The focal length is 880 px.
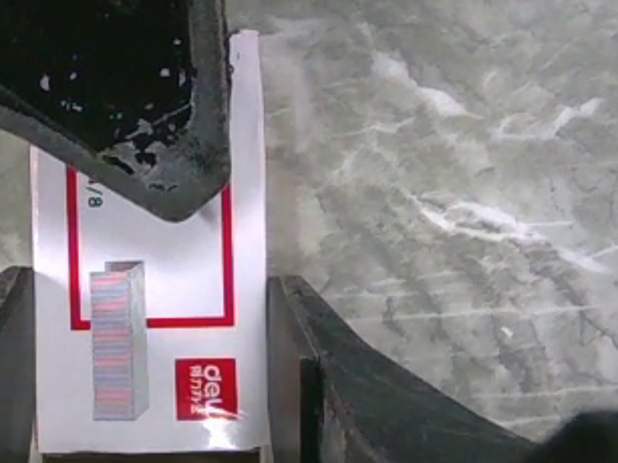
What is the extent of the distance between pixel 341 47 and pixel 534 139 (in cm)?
3.8

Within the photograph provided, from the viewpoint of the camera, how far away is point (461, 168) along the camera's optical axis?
159mm

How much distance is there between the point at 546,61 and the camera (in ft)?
0.527

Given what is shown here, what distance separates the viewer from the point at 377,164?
157 millimetres

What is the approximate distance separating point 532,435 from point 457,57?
6.8 centimetres

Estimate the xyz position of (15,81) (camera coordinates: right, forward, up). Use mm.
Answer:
(-37, 106, 19)

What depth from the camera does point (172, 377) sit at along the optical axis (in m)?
0.147

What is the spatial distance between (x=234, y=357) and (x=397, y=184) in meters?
0.042

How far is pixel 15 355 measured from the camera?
10.8 centimetres

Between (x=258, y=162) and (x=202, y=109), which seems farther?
(x=258, y=162)

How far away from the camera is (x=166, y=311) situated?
146 millimetres

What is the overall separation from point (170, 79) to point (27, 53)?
18 mm

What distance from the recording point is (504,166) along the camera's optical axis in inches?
6.30

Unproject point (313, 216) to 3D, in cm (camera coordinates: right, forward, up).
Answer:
(0.0, 15.6, 0.3)

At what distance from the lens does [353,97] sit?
0.513 feet

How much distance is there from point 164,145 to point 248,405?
5.2 centimetres

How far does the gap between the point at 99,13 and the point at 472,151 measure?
0.079 metres

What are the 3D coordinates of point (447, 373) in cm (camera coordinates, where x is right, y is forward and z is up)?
(2.4, 15.9, -2.5)

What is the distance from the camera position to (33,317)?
0.121 metres
